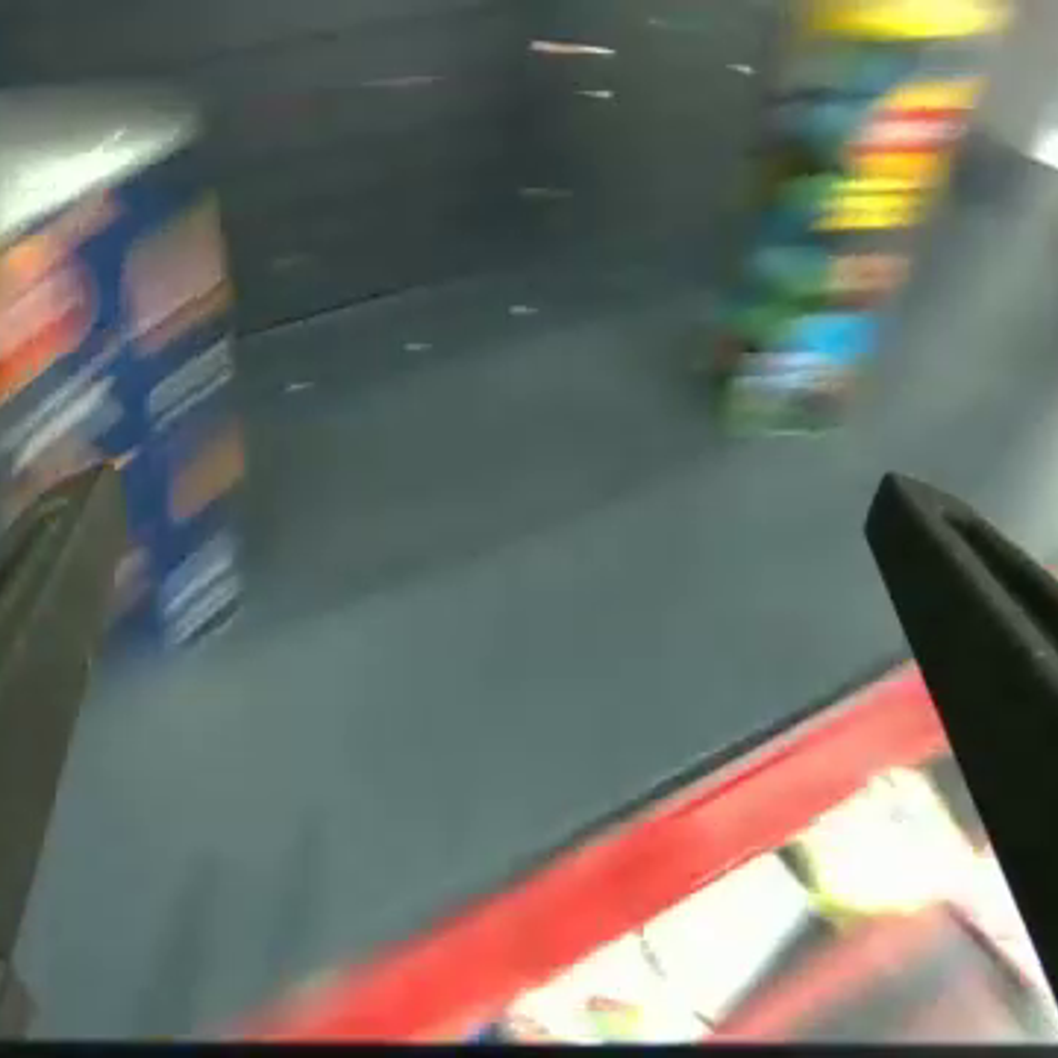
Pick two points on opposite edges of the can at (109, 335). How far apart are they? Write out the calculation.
Actual size ~ 20.2 cm
Edge pixels: (6, 91), (226, 613)
Size in the image = sqrt((226 - 6)**2 + (613 - 91)**2) = 566 px
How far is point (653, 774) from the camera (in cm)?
35.2
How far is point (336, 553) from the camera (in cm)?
44.0
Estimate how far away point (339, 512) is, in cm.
46.0
